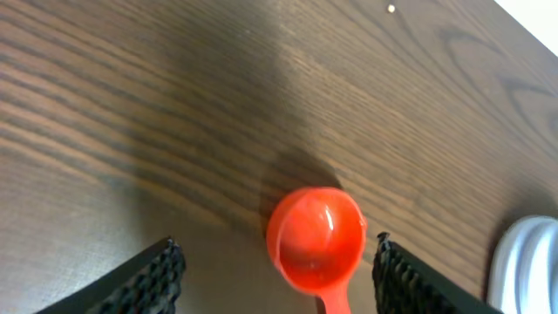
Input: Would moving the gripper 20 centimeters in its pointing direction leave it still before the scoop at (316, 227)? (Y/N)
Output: N
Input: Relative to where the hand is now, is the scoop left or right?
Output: Right!
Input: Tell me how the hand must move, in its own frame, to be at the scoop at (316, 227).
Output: Right 2.6 centimeters / down 6.0 centimeters / forward 8.8 centimeters
